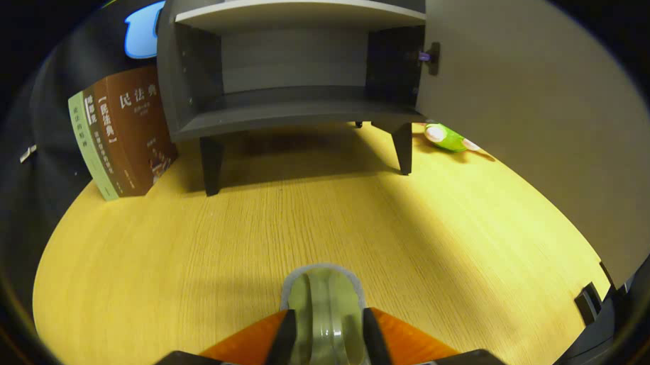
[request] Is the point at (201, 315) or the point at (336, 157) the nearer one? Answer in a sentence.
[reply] Between the point at (201, 315) and the point at (336, 157), the lens is nearest to the point at (201, 315).
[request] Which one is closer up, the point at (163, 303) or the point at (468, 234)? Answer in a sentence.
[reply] Between the point at (163, 303) and the point at (468, 234), the lens is nearest to the point at (163, 303).
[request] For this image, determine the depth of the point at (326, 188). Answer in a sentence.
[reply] The estimated depth of the point at (326, 188) from the camera is 33.9 cm.
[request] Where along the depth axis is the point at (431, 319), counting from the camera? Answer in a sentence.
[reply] The camera sees the point at (431, 319) at a depth of 15.9 cm.
